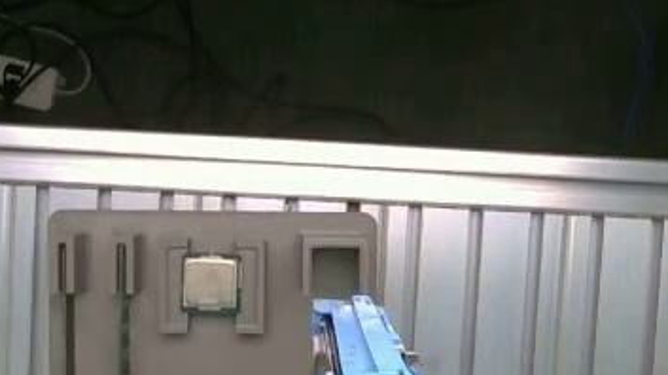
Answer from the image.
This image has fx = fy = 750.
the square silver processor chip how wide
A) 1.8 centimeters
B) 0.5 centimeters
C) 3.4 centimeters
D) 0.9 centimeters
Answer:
C
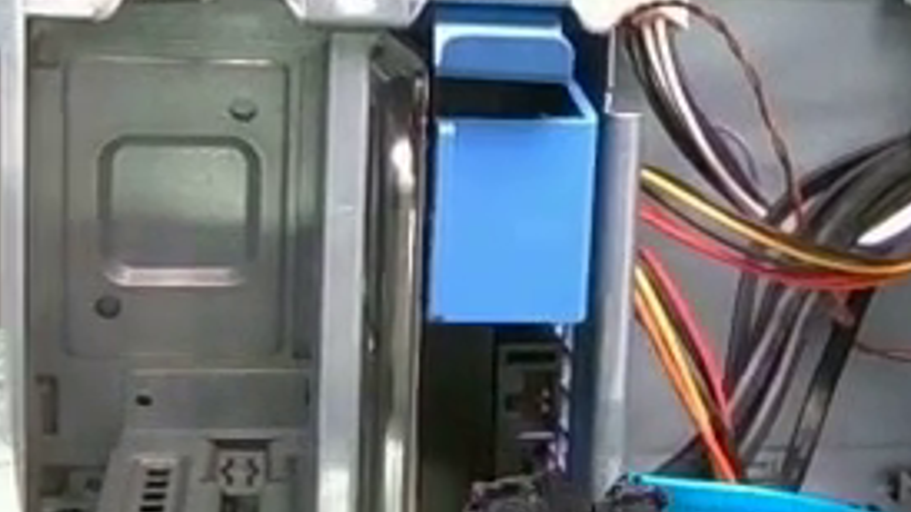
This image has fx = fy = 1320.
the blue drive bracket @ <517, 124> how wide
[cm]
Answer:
2.1 centimeters
